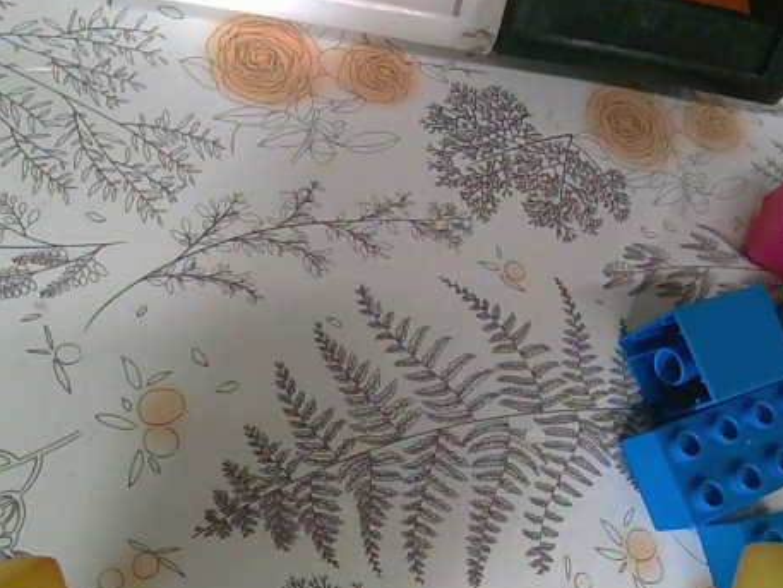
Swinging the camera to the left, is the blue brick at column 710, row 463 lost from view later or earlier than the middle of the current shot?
earlier
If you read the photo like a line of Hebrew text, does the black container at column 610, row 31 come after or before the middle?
before
